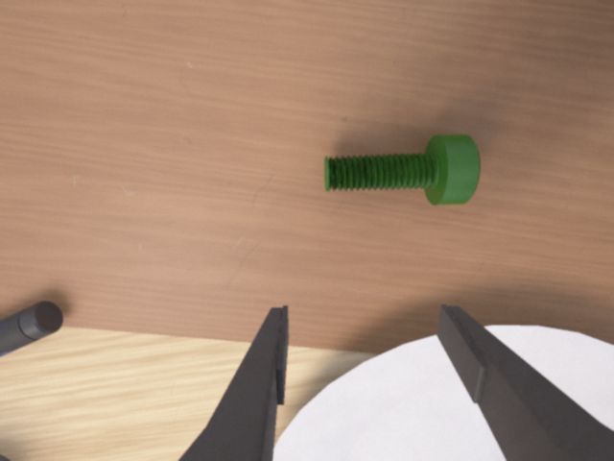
dist the spot at (x=287, y=223) to the bolt at (x=432, y=170)? No need to be exact.
Answer: 72 mm or so.
Which is nearer to us in this shot, the spot at (x=80, y=230) or the bolt at (x=432, y=170)?
Answer: The bolt at (x=432, y=170), it seems.
Is it the case that the spot at (x=295, y=28) lies farther from the camera than the spot at (x=287, y=223)?
Answer: nope
Estimate depth: the spot at (x=20, y=341). No need to be exact.
Answer: 178 mm from the camera.
The spot at (x=94, y=153) — depth? No need to be exact.
Answer: Around 165 mm.
Under 500 mm from the camera, the spot at (x=462, y=424)?
Answer: yep
Camera distance of the spot at (x=313, y=96)? No need to be exact.
Answer: Looks like 159 mm.
Between the spot at (x=462, y=424) and the spot at (x=295, y=28), what's the distance? No need to be exact.
Answer: My estimate is 240 mm.
